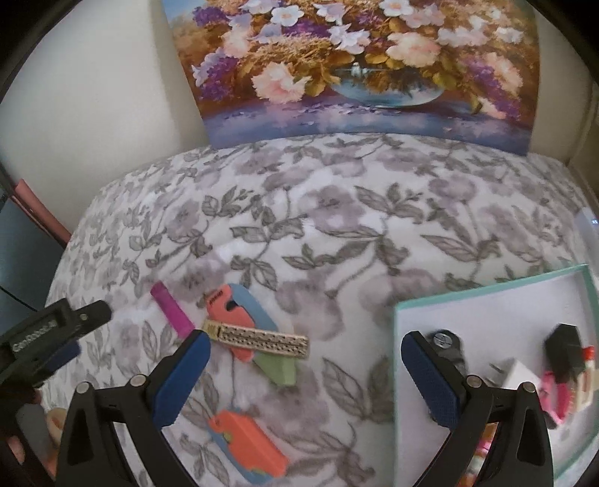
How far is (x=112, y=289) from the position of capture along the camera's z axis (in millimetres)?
260

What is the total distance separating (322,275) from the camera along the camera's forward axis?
0.686 feet

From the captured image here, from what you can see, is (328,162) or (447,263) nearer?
(447,263)

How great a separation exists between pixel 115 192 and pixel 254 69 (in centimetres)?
45.4

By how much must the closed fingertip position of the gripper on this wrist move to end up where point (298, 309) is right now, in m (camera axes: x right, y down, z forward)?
(-0.005, 0.003, 0.069)

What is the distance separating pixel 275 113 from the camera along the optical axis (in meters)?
0.306

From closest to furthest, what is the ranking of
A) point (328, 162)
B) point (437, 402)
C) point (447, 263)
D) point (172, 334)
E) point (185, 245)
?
point (437, 402) < point (447, 263) < point (172, 334) < point (185, 245) < point (328, 162)

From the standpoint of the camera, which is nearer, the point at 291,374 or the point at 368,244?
the point at 291,374

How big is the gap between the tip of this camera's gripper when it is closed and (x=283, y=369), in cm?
6.1

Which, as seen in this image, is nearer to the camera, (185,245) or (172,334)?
(172,334)

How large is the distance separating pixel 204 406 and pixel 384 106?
43.1 centimetres

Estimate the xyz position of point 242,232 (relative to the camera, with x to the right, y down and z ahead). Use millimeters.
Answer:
(-70, -36, 253)

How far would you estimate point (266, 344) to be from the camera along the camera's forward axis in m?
0.153

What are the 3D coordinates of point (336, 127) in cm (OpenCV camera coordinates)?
(5.0, -21.2, 31.2)

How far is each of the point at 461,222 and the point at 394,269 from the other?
10.3 centimetres

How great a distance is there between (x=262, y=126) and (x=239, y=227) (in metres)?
0.196

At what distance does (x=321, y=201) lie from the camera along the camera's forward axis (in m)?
0.252

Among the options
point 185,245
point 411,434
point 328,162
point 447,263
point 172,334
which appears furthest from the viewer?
point 328,162

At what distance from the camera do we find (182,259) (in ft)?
0.828

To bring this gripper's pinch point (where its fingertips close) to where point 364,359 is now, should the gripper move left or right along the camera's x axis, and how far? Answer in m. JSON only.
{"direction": "right", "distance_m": 0.047}

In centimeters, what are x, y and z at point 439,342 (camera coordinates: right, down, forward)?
(10.1, 5.8, 14.3)

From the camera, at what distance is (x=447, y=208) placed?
21.7 cm

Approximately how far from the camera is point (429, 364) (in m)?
0.075

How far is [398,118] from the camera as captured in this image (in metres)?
0.277

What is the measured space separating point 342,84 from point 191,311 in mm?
353

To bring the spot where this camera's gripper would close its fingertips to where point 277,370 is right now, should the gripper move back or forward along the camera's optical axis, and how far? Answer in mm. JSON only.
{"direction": "forward", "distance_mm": 37}

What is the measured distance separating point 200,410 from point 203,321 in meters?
0.090
